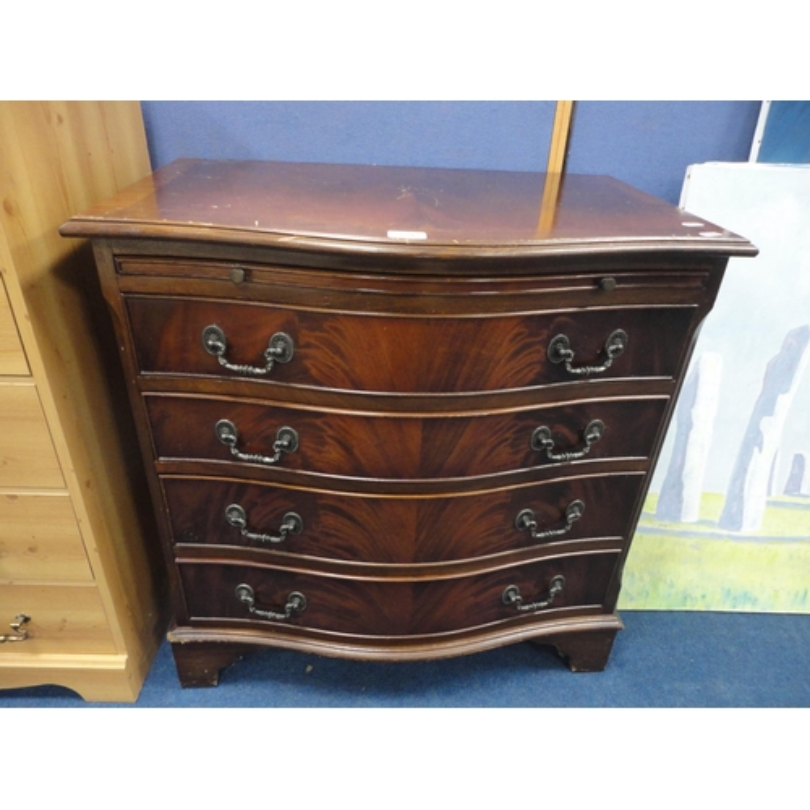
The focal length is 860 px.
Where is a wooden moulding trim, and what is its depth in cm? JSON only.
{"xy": [400, 248], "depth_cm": 90.0}
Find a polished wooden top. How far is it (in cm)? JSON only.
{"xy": [396, 213], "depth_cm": 99.4}
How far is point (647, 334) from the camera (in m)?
1.022
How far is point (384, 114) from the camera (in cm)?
120.6
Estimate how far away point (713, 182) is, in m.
1.214
